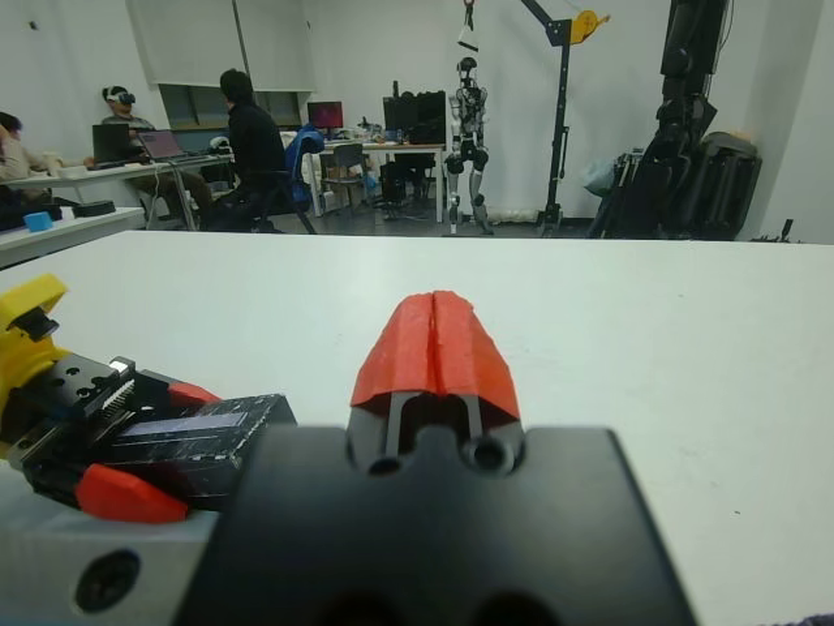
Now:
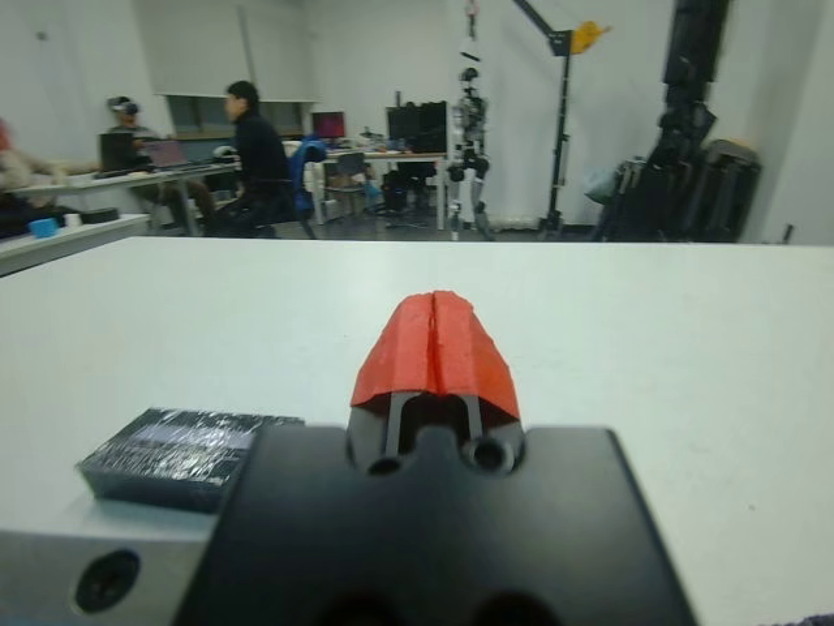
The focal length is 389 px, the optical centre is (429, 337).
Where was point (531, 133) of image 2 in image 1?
[529, 125]
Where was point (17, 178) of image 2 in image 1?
[14, 169]
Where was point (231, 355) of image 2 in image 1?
[225, 351]
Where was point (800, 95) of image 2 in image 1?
[800, 88]
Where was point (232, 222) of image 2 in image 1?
[229, 214]
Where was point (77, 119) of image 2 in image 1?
[72, 109]
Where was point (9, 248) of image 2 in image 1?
[5, 242]
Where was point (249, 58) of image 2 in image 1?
[243, 46]
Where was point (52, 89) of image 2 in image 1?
[47, 79]
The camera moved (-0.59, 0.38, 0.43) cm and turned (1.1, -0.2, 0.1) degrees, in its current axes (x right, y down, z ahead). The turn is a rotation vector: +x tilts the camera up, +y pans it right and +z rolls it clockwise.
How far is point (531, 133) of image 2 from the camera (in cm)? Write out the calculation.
In image 1: (529, 125)
Lens distortion: small
Without the rotation = (529, 125) rotated by (-1.1, 0.2, -0.1) degrees = (529, 134)
Parallax in x = 529 - 531 = -2 px, too small to triangulate
Depth by eye ~ 279.9 cm
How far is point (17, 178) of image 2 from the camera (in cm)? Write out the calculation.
In image 1: (14, 169)
Lens distortion: too large to triangulate
Depth by eye ~ 203.7 cm
